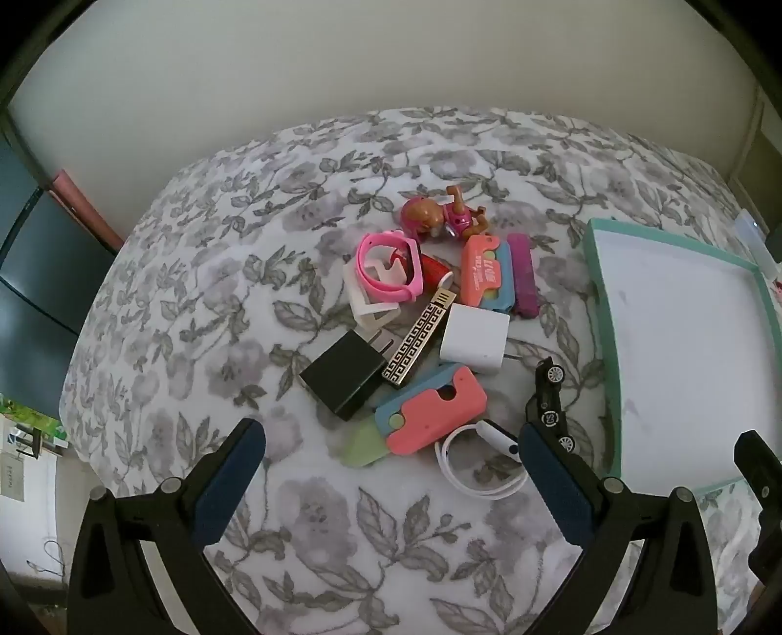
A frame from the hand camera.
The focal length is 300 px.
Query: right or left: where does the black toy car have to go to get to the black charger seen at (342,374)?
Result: Left.
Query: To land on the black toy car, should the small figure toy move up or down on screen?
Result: Down.
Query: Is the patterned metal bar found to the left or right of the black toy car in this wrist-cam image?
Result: Left.
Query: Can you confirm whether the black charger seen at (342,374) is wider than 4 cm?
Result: Yes.
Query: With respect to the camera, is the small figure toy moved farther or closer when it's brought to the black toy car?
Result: Closer.
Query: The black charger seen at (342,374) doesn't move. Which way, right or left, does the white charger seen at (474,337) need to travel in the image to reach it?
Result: Left.
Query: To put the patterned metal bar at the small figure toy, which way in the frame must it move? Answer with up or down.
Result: Up.
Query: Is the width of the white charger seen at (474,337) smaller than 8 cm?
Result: Yes.
